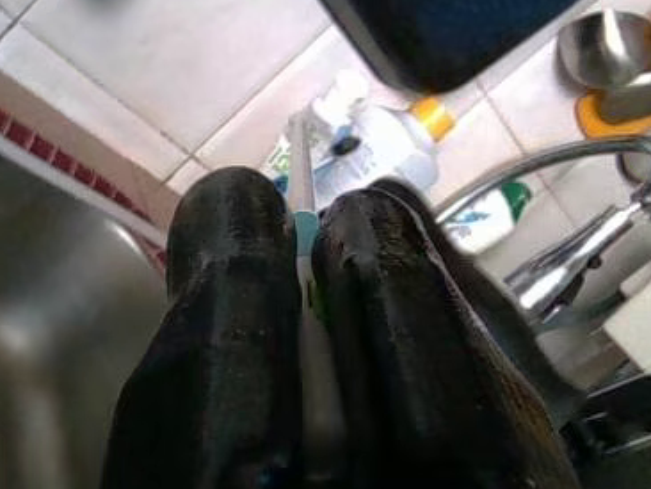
The offset in depth of the point at (345, 127) relative to the point at (600, 464) is 33 centimetres.
The point at (600, 464) and the point at (427, 4) are 45 centimetres apart.
For the point at (427, 4) versus the point at (383, 88), the deeper object is the point at (383, 88).
The camera's distance to the point at (59, 235) comes out to 50 centimetres.
The depth of the point at (210, 374) is 6 centimetres.
From the look of it, the point at (397, 299) is 7 centimetres from the camera.
The 3D distance between the point at (397, 299) and the point at (59, 235) comes to 47 centimetres.
The real-world distance between the point at (210, 374) and the point at (345, 127) is approximately 48 centimetres.
